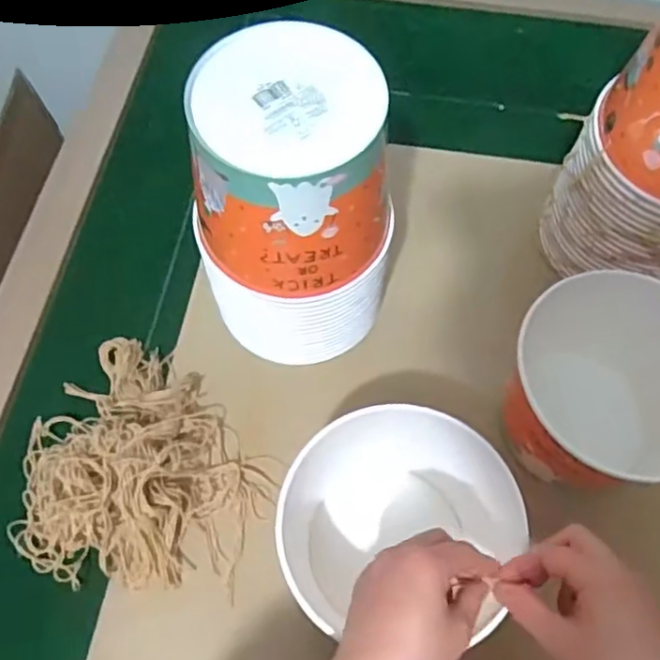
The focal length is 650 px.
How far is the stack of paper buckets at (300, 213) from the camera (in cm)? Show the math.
Opposite edges: (287, 19), (300, 365)
Physical size ≈ 28.1 cm
Apparent size = sqrt((300 - 287)^2 + (365 - 19)^2) = 346 px
Distance from the camera = focal length * physical size / apparent size = 650 * 28.1 / 346 = 52.8 cm
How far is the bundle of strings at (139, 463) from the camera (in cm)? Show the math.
Opposite edges: (25, 485), (274, 485)
Physical size ≈ 21.0 cm
Apparent size = 274 - 25 = 249 px
Distance from the camera = focal length * physical size / apparent size = 650 * 21.0 / 249 = 54.8 cm
